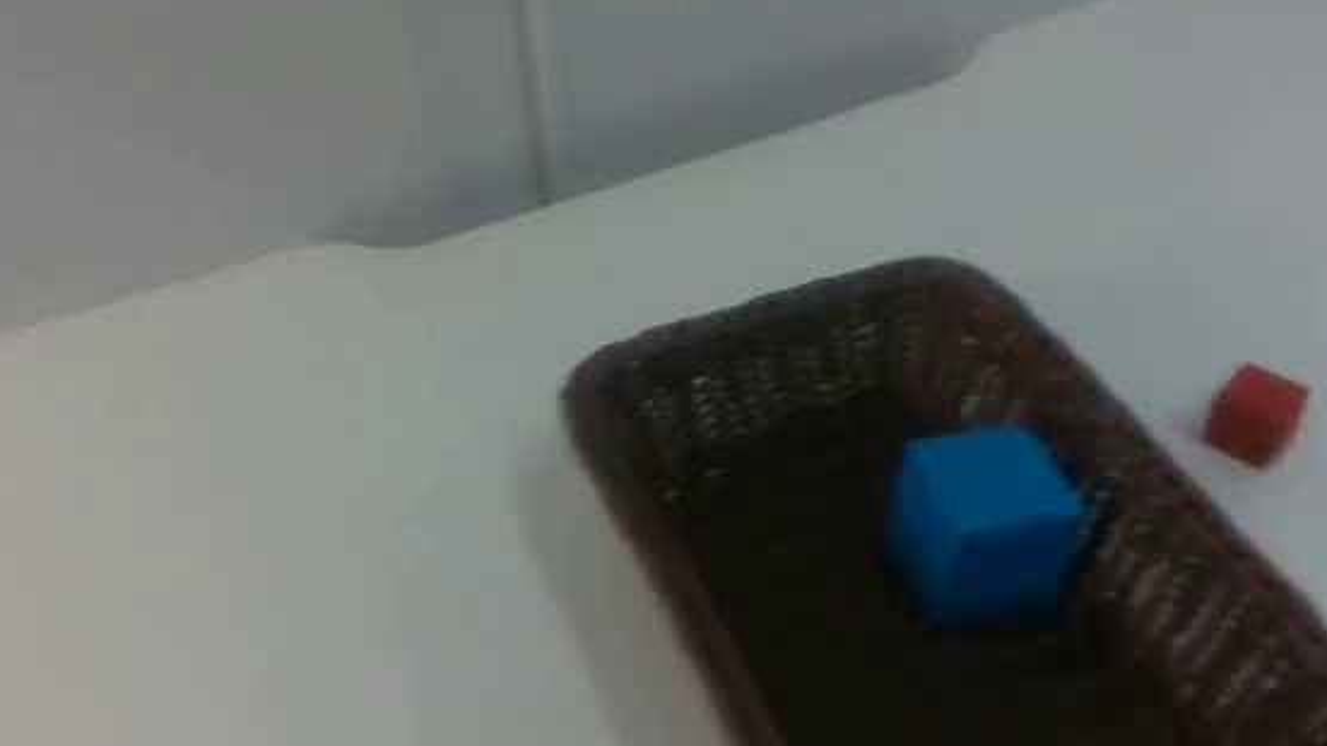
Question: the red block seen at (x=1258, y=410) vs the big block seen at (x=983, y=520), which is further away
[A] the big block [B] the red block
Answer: [B] the red block

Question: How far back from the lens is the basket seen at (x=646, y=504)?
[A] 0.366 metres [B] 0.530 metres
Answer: [B] 0.530 metres

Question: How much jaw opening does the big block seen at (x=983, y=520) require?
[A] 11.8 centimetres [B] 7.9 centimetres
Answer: [B] 7.9 centimetres

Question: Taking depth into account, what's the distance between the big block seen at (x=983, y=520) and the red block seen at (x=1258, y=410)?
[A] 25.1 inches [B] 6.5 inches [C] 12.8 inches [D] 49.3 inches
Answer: [B] 6.5 inches

